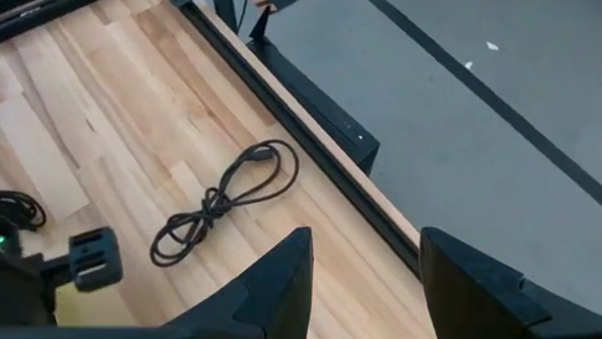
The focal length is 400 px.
What depth does the camera see pixel [448, 212] at, in meters? Roughly is fine.
Approximately 1.4 m.
Could you work out the distance between pixel [471, 329] and pixel [545, 189], in meters? Roughly is fine.
1.6 m or so.
how far behind pixel [380, 278], depth-wise, is pixel [545, 189], in meters? Roughly is fine.
Something like 1.0 m.
At what distance from the camera does pixel [592, 222] appear, in meters? Roughly is fine.
Looks like 1.4 m.
